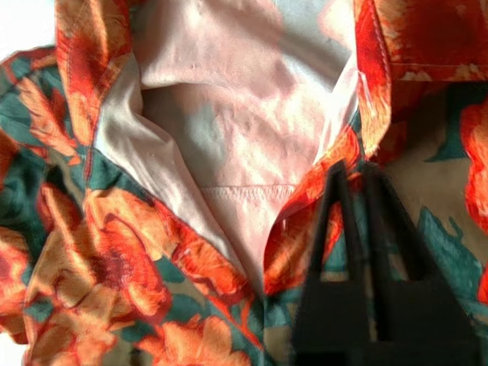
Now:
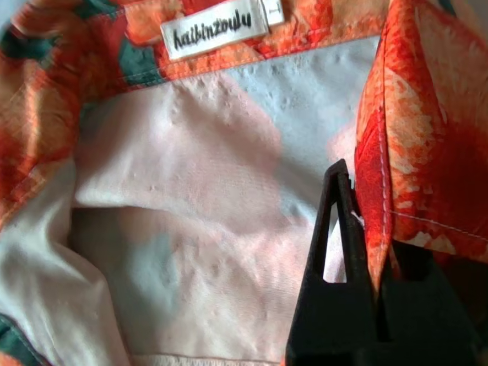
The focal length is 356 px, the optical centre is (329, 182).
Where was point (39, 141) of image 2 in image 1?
[108, 40]
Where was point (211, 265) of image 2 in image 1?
[244, 123]
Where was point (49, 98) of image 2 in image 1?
[106, 5]
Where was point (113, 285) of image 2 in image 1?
[179, 143]
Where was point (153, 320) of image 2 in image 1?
[210, 164]
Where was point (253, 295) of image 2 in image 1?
[276, 141]
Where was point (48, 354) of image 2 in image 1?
[149, 188]
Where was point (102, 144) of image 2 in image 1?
[151, 39]
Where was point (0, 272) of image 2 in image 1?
[106, 137]
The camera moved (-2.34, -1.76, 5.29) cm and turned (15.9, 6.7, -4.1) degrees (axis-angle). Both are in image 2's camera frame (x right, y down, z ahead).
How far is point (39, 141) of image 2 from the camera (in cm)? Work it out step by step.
Same point in image 1: (108, 40)
Lens distortion: small
Without the rotation = (108, 40) rotated by (-15.9, -6.7, 4.1) degrees = (73, 122)
Parallax in x = 73 - 39 = 34 px
Pixels from centre = 73 - 329 = -256 px
Depth = (focal length × move right - pixels from centre × move ahead) / parallax = (356 × (-2.34) - (-256) × 5.29) / 34 = (-833.04 - (-1354.24)) / 34 = 521.2 / 34 = 15.3 cm
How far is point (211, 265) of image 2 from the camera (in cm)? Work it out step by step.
Same point in image 1: (244, 123)
Lens distortion: small
Without the rotation = (244, 123) rotated by (-15.9, -6.7, 4.1) degrees = (200, 215)
Parallax in y = 215 - 265 = -50 px
Pixels from centre = 215 - 182 = 33 px
Depth = (focal length × move down - pixels from centre × move ahead) / parallax = (356 × (-1.76) - 33 × 5.29) / (-50) = (-626.56 - 174.57) / (-50) = -801.13 / (-50) = 16.0 cm
